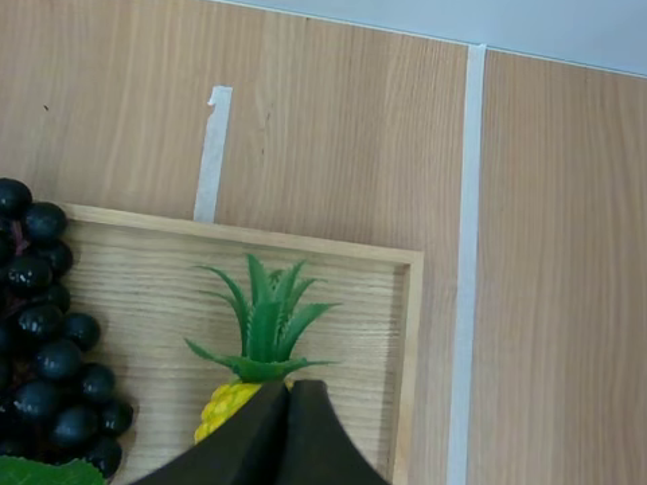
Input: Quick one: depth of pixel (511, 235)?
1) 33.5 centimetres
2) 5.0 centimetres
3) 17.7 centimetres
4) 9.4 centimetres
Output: 1
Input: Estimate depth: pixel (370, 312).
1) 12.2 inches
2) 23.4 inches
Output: 1
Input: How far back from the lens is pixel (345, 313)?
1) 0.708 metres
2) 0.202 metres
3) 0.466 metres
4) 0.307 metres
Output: 4
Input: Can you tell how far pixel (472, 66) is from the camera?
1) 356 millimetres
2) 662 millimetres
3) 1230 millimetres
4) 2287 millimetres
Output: 1
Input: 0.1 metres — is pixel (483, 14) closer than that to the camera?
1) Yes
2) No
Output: 2
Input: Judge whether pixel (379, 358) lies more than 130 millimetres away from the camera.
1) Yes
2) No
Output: 1
